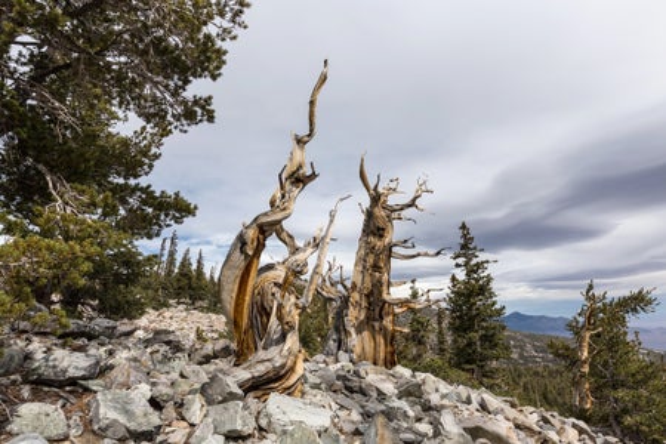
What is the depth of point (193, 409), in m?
4.500
